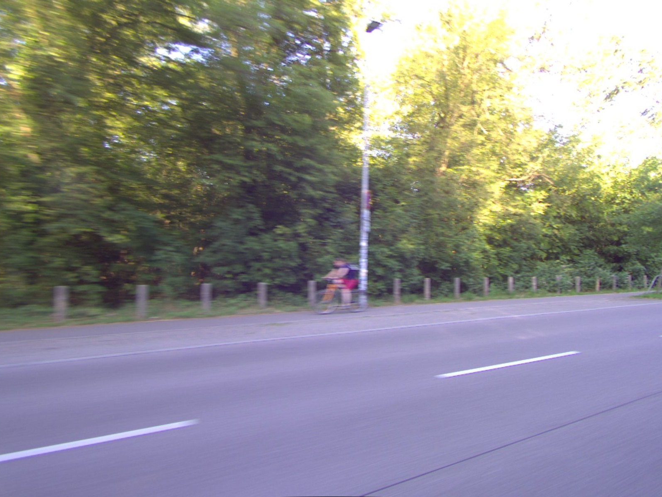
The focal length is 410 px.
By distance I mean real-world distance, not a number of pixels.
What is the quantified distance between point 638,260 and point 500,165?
10305mm

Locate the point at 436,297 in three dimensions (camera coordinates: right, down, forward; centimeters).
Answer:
(391, 173, 1503)

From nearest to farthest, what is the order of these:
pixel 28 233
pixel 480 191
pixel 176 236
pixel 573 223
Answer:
pixel 28 233 < pixel 176 236 < pixel 480 191 < pixel 573 223

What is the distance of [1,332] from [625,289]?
22479mm

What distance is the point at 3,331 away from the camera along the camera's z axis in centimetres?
799

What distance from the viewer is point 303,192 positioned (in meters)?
15.2

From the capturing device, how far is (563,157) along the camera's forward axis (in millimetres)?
18791

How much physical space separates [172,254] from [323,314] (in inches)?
258

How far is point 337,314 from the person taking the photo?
34.0 ft

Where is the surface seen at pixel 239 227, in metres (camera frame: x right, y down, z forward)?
(-2.83, -0.61, 12.69)

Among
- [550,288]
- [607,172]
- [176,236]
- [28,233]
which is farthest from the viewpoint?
[607,172]

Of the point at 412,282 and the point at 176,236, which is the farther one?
the point at 412,282

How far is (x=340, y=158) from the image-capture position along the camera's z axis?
12.9m

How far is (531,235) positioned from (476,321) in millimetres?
12343

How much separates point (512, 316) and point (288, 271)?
718 cm

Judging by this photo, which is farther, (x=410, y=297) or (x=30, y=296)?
(x=410, y=297)

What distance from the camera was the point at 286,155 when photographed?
12.3m

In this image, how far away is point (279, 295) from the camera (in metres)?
13.6

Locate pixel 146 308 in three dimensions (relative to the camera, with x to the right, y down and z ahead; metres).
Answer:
(-4.95, 1.55, 10.96)

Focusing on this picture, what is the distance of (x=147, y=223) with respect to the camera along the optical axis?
11720 millimetres

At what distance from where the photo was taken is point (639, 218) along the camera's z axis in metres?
17.3

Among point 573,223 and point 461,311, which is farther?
point 573,223

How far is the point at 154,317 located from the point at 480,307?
8.86 metres
